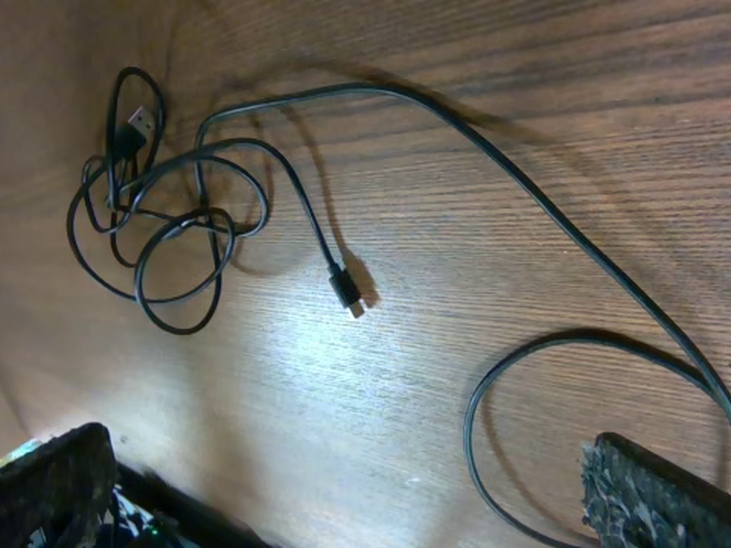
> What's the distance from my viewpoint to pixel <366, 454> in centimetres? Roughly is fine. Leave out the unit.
29
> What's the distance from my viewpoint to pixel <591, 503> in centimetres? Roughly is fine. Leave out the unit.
9
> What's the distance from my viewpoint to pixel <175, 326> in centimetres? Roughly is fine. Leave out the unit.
36
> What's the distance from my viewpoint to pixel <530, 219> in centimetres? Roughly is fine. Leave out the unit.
18
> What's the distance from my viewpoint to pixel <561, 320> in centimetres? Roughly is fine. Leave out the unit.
18
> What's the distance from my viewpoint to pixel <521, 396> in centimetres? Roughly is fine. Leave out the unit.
21
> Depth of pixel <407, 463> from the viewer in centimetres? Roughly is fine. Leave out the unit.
27
